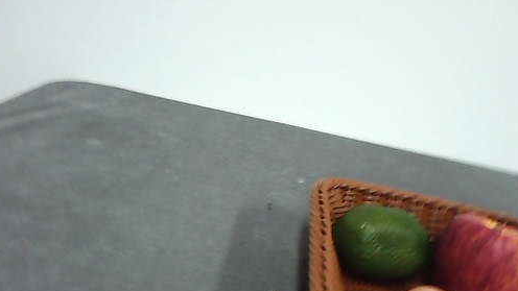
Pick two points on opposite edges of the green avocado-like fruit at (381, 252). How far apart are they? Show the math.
Real size ≈ 5.8 cm
Edge pixels: (381, 205), (381, 280)
Apparent size = 280 - 205 = 75 px
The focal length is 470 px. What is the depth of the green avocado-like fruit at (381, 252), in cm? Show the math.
Distance from the camera = focal length * real size / apparent size = 470 * 5.8 / 75 = 36.3 cm
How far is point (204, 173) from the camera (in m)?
0.521
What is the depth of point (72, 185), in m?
0.440
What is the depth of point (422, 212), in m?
0.419
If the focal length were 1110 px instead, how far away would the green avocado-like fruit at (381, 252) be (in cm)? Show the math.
Distance from the camera = focal length * real size / apparent size = 1110 * 5.8 / 75 = 85.8 cm
